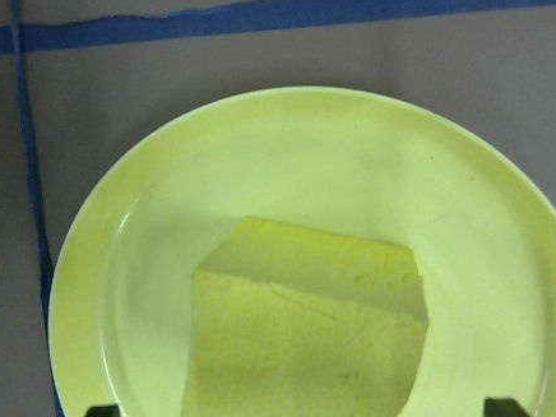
Query: Which has the lower depth value, the yellow plate at (355,138) or pixel (37,228)?
Result: the yellow plate at (355,138)
Query: Can you see whether pixel (321,107) or pixel (4,304) is farther from the camera?
Result: pixel (4,304)
Query: Distance of pixel (453,217) from the lens (millimeters)?
Result: 201 mm
Query: Quick sanity check: the yellow block at (302,369) more than 100 mm out from the camera? Answer yes or no.
Result: yes
Query: Depth to pixel (245,66), please. Measure in millimeters.
Result: 210 mm
